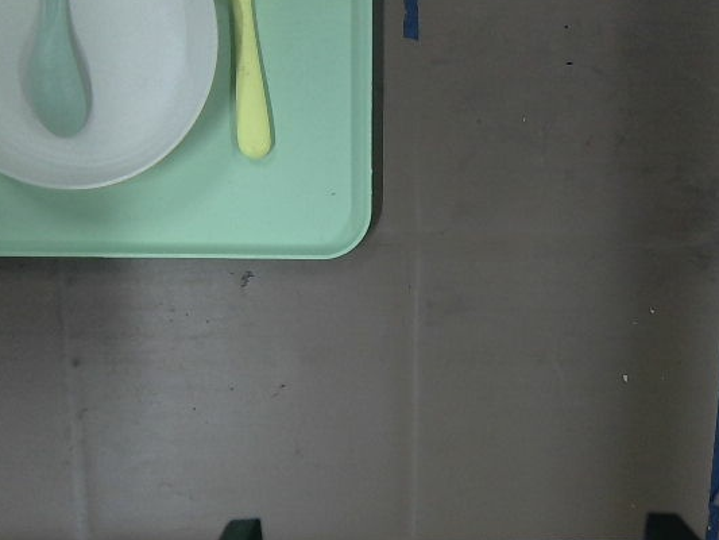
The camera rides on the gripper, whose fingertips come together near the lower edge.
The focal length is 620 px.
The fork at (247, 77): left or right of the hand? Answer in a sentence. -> From the hand's current position, the fork at (247, 77) is to the left.
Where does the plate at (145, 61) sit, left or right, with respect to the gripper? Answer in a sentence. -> To center on the plate at (145, 61), the arm must translate left.
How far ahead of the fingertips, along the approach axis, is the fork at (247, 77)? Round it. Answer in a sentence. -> Only counting the approach direction, the fork at (247, 77) is forward of the fingertip plane by 11 in.
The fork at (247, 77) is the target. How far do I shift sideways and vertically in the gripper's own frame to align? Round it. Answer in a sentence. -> In the gripper's own frame, pointing the fingers straight at the fork at (247, 77) calls for a shift of 5 in to the left and 7 in up.
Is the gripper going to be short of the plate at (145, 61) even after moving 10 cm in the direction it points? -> yes
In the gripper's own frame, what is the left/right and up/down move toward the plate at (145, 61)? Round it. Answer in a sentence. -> The in-plane displacement from the gripper axis to the plate at (145, 61) amounts to 7 in to the left and 8 in up.
